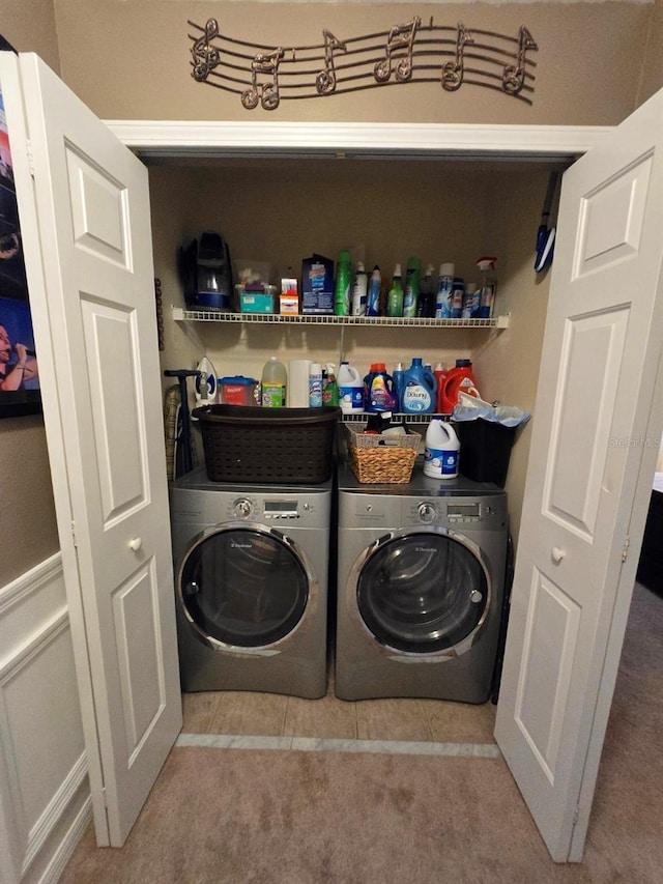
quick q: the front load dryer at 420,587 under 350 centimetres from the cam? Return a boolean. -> True
